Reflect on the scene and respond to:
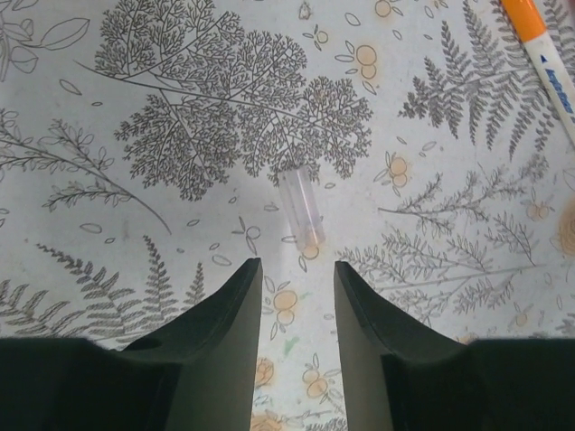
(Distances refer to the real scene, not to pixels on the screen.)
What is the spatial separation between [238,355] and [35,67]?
142 mm

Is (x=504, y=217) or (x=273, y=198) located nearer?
(x=273, y=198)

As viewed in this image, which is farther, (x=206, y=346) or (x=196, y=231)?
(x=196, y=231)

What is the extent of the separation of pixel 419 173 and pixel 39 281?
0.637 ft

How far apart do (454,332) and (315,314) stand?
3.90 inches

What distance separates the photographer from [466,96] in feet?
0.70

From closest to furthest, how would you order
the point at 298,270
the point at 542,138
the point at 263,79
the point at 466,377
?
the point at 466,377 < the point at 263,79 < the point at 298,270 < the point at 542,138

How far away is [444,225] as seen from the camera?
0.740ft

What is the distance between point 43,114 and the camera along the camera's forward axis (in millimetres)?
162

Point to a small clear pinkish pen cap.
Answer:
[302,208]

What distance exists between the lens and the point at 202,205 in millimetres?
186

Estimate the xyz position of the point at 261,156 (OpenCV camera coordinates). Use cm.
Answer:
(-1.2, -2.8, 18.9)

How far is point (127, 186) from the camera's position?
176 mm

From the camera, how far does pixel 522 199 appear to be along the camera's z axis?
9.37 inches

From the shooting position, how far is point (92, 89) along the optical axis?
0.17 metres

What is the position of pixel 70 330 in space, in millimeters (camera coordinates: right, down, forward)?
(-99, 53, 182)

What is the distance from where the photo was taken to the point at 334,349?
0.22 metres

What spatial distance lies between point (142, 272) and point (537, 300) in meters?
0.26
